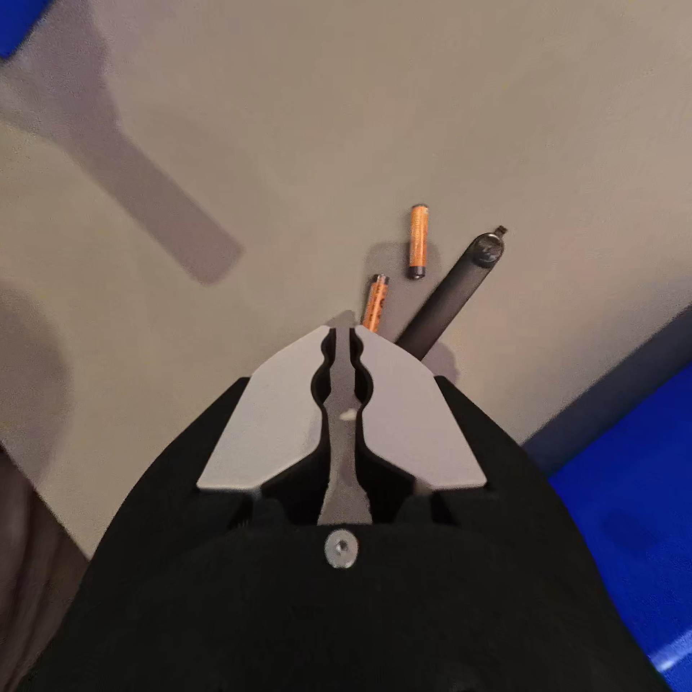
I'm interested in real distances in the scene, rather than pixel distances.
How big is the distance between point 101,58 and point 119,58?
0.016 m

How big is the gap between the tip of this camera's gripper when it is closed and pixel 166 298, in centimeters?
15.1

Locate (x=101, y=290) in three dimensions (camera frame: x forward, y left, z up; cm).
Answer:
(22.2, 18.7, 4.2)

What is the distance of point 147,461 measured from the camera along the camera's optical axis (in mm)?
219

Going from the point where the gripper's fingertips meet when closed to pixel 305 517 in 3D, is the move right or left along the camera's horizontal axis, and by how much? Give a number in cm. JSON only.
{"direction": "left", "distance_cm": 2.7}

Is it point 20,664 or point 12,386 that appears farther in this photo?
point 20,664

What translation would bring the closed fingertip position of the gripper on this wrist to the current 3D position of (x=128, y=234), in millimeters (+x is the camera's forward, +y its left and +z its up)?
(73, 162, 78)

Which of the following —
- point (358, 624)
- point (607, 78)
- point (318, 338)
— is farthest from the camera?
point (607, 78)

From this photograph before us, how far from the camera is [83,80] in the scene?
0.727ft

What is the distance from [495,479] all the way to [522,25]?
0.259 m

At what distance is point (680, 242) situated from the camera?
16.5 cm

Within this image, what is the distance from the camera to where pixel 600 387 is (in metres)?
0.173

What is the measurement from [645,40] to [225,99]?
0.259 metres

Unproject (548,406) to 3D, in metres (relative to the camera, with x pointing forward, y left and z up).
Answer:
(0.177, -0.123, -0.037)

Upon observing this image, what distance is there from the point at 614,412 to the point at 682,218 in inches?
4.57

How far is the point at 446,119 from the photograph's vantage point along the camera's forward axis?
18.3 centimetres

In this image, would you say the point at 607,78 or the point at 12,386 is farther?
the point at 12,386

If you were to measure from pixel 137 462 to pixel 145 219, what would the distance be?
0.600 ft

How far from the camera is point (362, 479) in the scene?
0.251 ft

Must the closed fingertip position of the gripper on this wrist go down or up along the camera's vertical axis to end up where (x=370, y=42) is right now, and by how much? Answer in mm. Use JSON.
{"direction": "up", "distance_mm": 191}

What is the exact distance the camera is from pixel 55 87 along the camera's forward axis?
0.226m

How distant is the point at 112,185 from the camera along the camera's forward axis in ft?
0.720

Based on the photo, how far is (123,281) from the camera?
22.0 centimetres

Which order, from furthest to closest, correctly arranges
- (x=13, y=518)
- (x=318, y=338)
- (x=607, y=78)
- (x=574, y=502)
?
1. (x=13, y=518)
2. (x=607, y=78)
3. (x=574, y=502)
4. (x=318, y=338)

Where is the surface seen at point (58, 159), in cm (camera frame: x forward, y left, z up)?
(22.6, 22.4, 14.6)

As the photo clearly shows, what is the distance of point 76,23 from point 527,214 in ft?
1.183
